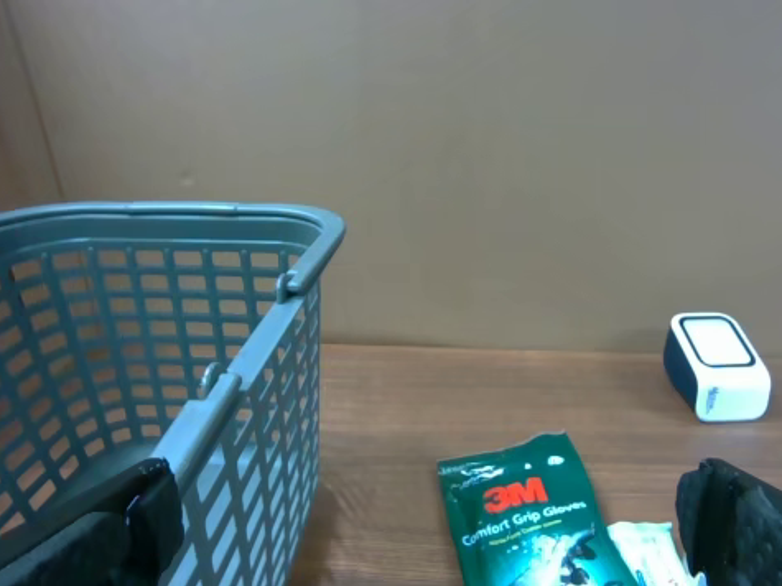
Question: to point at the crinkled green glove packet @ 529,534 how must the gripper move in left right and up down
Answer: Right 3.0 inches, down 11.9 inches.

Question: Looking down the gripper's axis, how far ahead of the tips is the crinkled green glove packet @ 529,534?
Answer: 9.6 inches.

